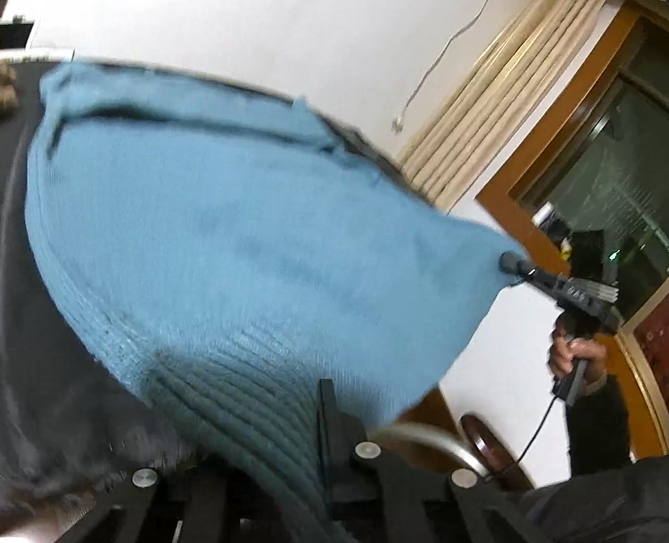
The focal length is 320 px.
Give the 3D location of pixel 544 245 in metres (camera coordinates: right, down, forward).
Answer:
(0.916, -0.144, 1.207)

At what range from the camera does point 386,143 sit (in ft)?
5.430

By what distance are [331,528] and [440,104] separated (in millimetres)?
1921

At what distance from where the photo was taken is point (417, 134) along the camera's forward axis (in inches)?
66.70

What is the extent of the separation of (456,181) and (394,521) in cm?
169.5

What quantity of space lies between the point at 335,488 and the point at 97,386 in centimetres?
12.4

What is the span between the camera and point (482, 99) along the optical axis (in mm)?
1382

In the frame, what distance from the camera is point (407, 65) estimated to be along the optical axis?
133.6cm

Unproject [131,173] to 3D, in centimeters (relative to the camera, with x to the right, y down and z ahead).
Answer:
(-16.1, -8.6, 22.0)

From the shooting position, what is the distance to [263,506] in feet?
0.230

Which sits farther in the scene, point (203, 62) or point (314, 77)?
point (314, 77)

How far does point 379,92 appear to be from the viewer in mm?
1405

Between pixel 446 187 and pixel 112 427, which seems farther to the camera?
pixel 446 187

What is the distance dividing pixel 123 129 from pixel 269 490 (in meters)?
0.333

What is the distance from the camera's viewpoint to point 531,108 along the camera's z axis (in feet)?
4.157

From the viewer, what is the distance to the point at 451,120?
154.5 cm

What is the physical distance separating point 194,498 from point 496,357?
140.5 cm

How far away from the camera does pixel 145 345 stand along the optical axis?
127 millimetres

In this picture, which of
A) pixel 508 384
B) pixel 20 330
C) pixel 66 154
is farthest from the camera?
pixel 508 384

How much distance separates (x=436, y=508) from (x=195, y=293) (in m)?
0.157

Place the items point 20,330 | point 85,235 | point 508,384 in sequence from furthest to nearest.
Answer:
point 508,384
point 85,235
point 20,330

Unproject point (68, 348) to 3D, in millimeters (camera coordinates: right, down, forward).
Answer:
(-134, 34, 120)

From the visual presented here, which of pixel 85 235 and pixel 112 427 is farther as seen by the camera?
pixel 85 235
